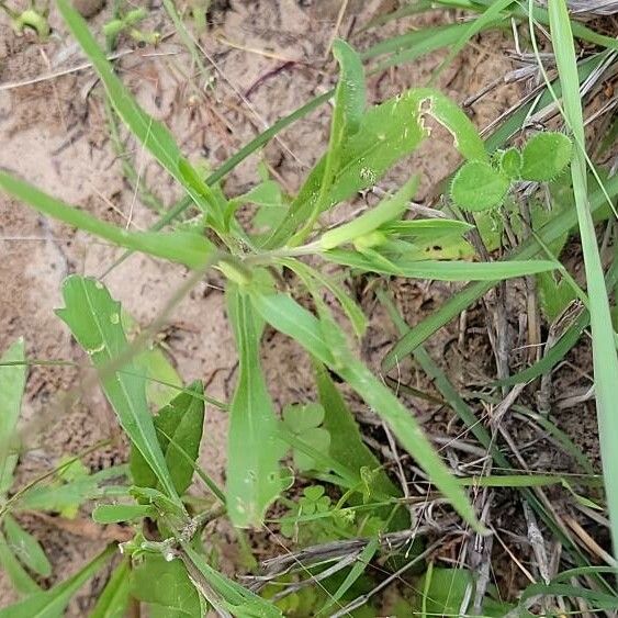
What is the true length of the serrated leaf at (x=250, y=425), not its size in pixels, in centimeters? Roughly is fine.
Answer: That's around 5 centimetres.
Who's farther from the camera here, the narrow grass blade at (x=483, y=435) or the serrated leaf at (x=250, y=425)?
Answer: The narrow grass blade is farther.
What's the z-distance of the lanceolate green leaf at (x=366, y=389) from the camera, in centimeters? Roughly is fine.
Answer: About 23 centimetres.
